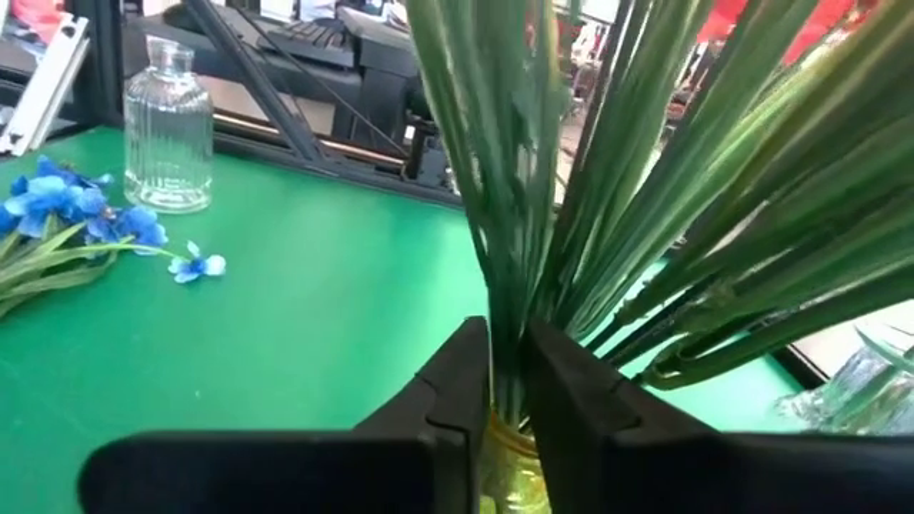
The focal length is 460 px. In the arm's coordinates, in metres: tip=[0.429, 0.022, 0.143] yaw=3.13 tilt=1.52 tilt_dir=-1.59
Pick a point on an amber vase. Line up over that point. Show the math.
Amber vase: at (511, 484)
Going straight down, the gripper lands at: (508, 338)
Error right in the picture: about 0.011 m
Error up in the picture: about -0.011 m
Picture right, in the arm's axes = (cos(yaw), sin(yaw)) = (cos(3.13), sin(3.13)) = (-1.000, 0.012)
Picture up, in the arm's axes = (-sin(yaw), cos(yaw)) = (-0.012, -1.000)
Move = error right * picture right + error up * picture up = 0.011 * (-1.000, 0.012) + (-0.011) * (-0.012, -1.000) = (-0.011, 0.011) m
New position = tip + move = (0.429, 0.022) + (-0.011, 0.011) = (0.418, 0.033) m
Distance to move = sqrt((-0.011)^2 + 0.011^2) = 0.016 m
Lined up before moving (within 0.02 m)? 0.016 < 0.02, so yes
